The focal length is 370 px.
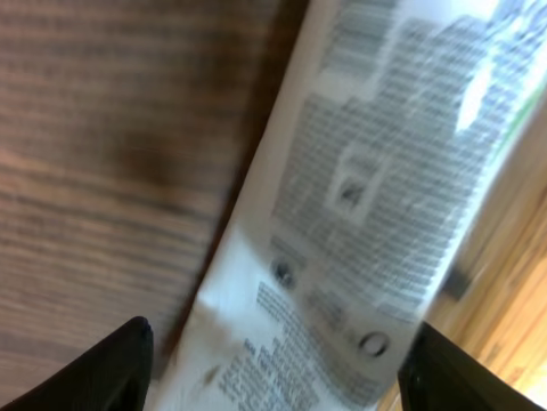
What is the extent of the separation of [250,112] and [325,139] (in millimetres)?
44

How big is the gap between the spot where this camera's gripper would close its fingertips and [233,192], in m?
0.046

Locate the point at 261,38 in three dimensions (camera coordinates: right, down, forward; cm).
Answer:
(-0.3, -4.6, 10.2)

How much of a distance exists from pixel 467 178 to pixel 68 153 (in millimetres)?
109

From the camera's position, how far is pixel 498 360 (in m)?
0.084

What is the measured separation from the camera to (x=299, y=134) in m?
0.076

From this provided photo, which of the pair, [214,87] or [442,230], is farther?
[214,87]

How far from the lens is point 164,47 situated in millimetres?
102

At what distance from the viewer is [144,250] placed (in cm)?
12.5

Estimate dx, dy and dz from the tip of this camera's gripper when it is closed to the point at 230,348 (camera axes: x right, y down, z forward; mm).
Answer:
(-10, 5, 5)

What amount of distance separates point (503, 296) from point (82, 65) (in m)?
0.123

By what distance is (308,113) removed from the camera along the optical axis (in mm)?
73

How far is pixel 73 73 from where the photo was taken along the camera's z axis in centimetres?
10.5

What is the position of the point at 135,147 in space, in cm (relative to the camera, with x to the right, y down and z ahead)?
(-4.2, -1.8, 11.3)

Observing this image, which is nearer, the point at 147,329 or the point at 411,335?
the point at 411,335

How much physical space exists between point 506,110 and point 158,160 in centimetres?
9.1

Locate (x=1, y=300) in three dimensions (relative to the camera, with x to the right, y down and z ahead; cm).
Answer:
(-10.0, 3.5, 13.3)

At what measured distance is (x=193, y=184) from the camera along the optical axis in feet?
0.383

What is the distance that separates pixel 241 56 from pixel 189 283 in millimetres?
77

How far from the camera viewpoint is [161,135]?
0.365ft

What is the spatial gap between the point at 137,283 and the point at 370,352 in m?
0.088

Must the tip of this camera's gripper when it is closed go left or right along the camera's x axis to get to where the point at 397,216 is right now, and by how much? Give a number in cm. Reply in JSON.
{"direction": "right", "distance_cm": 2.4}

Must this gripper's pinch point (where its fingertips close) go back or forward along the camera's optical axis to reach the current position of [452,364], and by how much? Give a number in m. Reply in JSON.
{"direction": "back", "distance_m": 0.028}

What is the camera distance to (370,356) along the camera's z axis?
7.4cm

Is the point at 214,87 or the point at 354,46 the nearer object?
the point at 354,46
